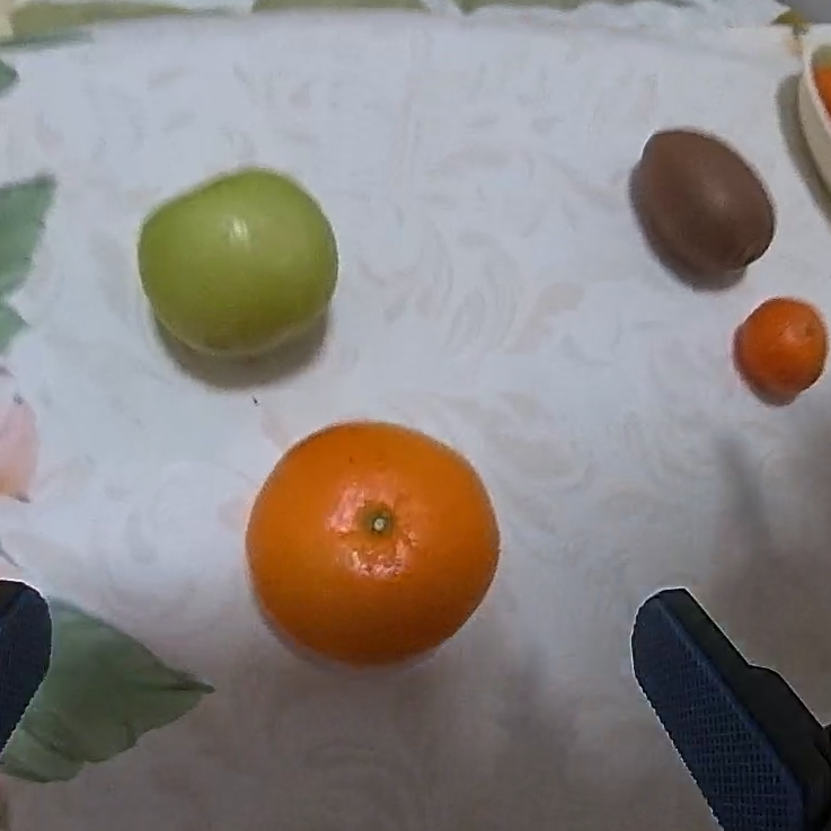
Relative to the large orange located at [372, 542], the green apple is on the left in the image.
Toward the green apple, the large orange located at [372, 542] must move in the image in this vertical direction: up.
